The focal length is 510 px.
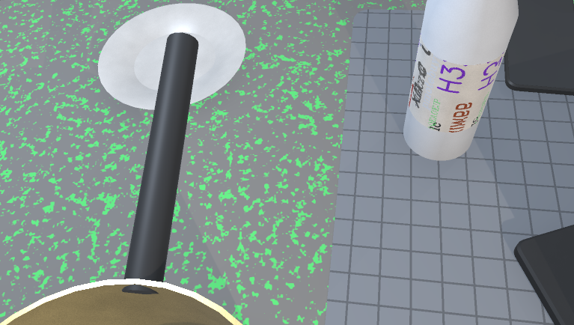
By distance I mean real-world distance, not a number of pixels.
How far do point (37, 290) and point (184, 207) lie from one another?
13.3 cm

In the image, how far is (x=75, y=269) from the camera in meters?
0.414

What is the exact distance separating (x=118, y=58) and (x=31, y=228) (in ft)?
0.642

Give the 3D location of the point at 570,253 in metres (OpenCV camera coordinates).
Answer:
(0.208, 0.067, 0.378)

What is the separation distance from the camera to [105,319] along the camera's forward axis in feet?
1.040

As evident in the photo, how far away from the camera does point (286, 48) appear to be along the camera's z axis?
53.9 cm

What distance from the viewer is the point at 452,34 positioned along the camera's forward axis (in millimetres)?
336

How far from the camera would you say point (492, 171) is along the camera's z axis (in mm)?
436

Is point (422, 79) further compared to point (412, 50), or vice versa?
point (412, 50)

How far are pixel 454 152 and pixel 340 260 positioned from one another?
13.7 cm

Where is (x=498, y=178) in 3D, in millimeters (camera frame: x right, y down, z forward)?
(177, 13, 432)

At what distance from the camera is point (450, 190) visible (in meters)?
0.429

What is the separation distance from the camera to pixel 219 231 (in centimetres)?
42.4

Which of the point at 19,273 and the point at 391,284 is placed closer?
the point at 391,284

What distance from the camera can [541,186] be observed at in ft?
1.392

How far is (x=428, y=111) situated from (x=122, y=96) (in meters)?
0.288

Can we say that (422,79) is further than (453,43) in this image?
Yes
